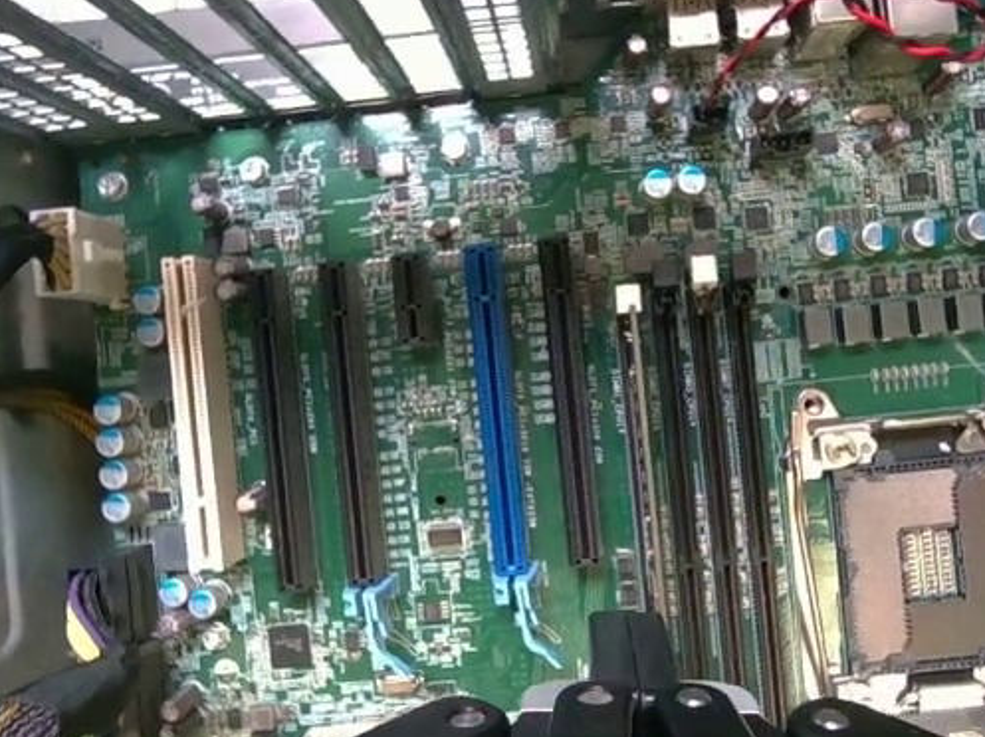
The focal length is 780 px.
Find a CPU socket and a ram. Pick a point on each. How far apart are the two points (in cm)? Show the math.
CPU socket: pixel (924, 545), depth ~ 21.9 cm
Ram: pixel (637, 456), depth ~ 22.0 cm
Gap in the image plane ~ 8.5 cm
Depth gap = 22.0 - 21.9 = 0.1 cm
Straight-line distance = sqrt(gap in the image plane**2 + depth gap**2) = sqrt(8.5**2 + 0.1**2) = 8.5 cm
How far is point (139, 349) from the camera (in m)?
0.224
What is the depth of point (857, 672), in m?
0.216
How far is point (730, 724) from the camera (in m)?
0.093
